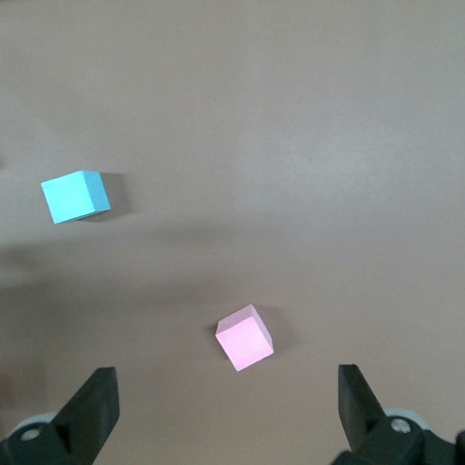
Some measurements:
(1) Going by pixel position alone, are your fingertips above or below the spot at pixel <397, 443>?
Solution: above
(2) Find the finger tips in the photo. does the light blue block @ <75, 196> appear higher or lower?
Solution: higher
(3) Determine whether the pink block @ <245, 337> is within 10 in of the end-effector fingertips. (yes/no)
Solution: no
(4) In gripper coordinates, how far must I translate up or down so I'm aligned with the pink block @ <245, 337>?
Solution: down: 4.9 in
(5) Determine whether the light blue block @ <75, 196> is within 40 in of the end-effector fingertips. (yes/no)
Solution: yes
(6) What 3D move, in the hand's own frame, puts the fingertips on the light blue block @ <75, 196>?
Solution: left: 9.0 in, up: 2.8 in and forward: 14.1 in
